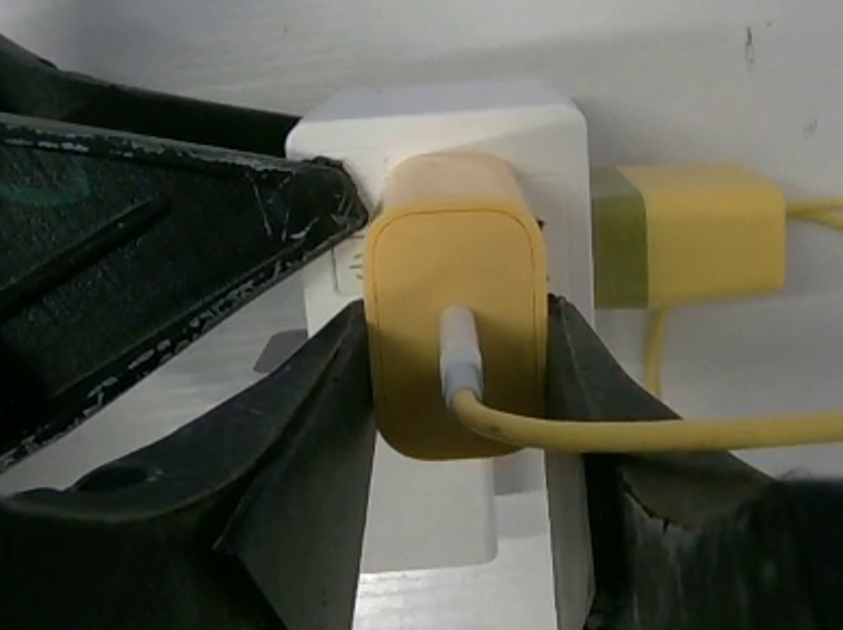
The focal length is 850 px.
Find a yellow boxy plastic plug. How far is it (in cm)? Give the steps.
Location: (456, 239)
Edge pixels: (367, 306), (547, 306)
Size in the image = 547 - 367 = 180 px
Physical size ≈ 2.8 cm
Depth = focal length × physical size / size in the image = 850 × 2.8 / 180 = 13.2 cm
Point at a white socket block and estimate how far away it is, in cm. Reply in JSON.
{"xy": [432, 514], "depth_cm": 18.0}
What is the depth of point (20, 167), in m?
0.14
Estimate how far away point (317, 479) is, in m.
0.10
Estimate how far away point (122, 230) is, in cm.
14.7
